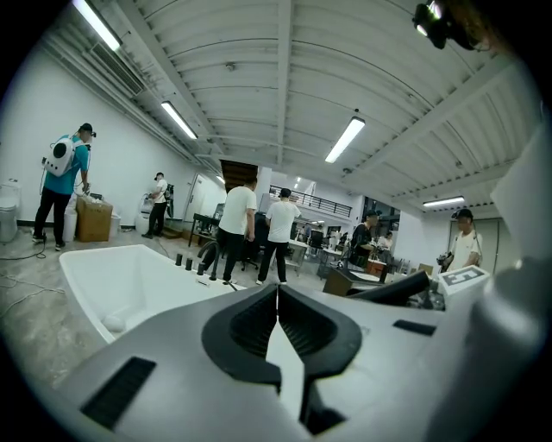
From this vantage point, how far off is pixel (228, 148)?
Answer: Approximately 351.3 cm
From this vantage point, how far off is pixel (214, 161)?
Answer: Approximately 440.9 cm
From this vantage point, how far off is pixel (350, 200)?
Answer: Approximately 616.1 cm
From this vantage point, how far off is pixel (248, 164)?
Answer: Approximately 400.9 cm
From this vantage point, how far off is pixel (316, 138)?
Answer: Approximately 230.4 cm
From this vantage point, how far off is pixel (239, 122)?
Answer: Approximately 228.2 cm
